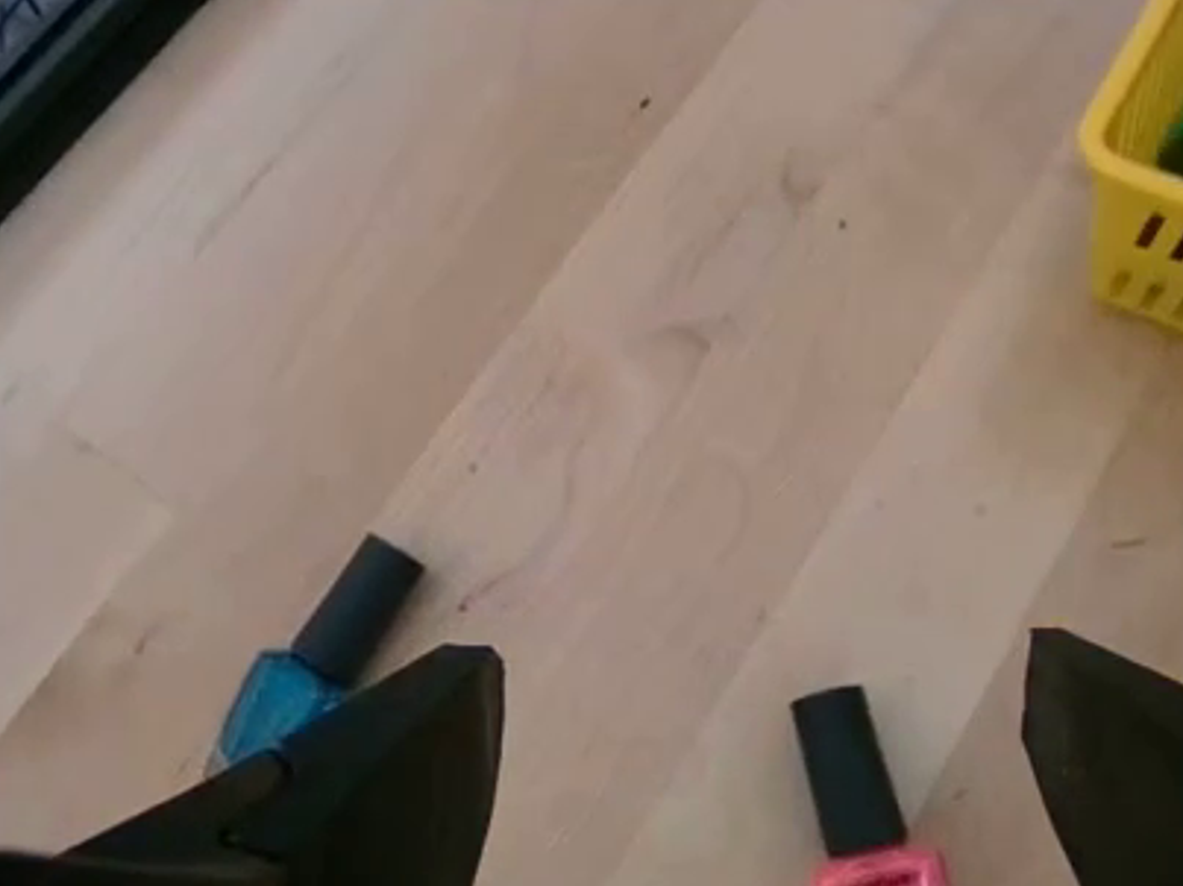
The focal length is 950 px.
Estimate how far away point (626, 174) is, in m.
0.253
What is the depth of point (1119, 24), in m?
0.245
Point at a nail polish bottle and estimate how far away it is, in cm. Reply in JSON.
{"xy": [882, 884], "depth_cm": 17.6}
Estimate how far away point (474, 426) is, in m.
0.235
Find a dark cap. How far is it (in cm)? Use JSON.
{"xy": [855, 799], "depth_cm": 18.2}
